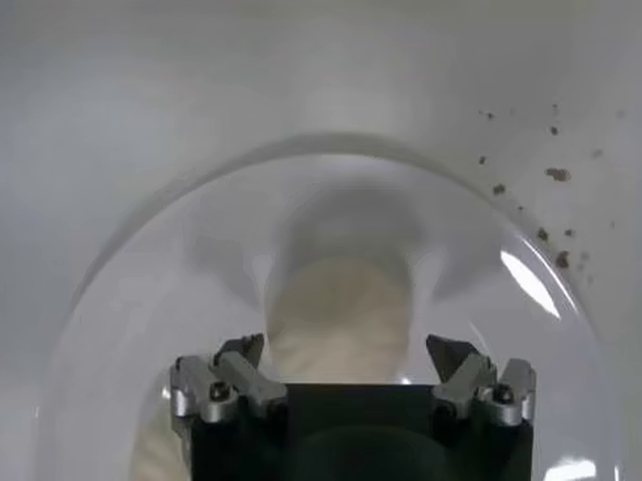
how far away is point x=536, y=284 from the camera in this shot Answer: 25.6 centimetres
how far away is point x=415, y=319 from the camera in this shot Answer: 26.0 centimetres
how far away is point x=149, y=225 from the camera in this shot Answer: 24.3 centimetres
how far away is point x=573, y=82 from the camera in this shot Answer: 28.8 centimetres
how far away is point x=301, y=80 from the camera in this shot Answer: 28.3 centimetres
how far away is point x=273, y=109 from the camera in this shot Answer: 28.1 centimetres
